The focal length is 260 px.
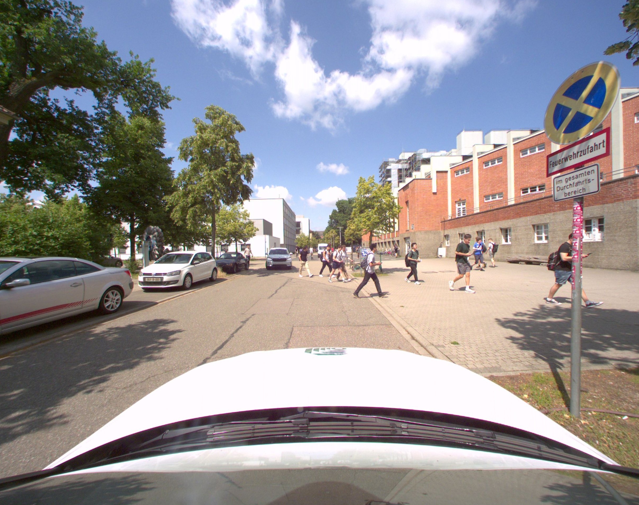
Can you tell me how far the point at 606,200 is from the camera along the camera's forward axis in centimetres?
1208

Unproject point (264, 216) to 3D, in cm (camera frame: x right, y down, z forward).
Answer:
(-1558, -1014, 7254)

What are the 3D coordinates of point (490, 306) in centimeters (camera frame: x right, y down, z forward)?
(435, 135, 647)

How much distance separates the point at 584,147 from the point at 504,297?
6.47m

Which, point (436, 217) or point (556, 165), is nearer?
point (556, 165)

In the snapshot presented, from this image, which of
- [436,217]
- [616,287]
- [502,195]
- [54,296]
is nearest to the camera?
[54,296]

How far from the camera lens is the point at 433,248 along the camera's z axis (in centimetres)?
2892

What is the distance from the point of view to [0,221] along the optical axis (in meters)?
8.08

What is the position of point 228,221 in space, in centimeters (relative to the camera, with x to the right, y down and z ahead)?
(-1202, -405, 3384)

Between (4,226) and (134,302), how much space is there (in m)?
5.12

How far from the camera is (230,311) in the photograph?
6549 mm

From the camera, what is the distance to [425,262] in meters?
23.6

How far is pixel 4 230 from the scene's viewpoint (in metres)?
8.13

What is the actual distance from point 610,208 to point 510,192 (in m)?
12.3

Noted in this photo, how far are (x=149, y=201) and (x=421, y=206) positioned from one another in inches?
1041

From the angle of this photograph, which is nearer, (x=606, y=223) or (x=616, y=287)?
(x=616, y=287)

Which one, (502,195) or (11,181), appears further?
(502,195)

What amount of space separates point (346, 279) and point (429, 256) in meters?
20.2

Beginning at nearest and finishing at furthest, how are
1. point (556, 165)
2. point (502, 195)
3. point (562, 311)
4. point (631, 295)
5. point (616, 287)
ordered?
point (556, 165) → point (562, 311) → point (631, 295) → point (616, 287) → point (502, 195)

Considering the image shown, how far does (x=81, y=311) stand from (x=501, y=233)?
77.4 ft

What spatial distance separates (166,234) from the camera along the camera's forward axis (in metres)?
21.0

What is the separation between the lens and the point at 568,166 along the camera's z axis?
2.27 meters

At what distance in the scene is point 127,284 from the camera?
261 inches
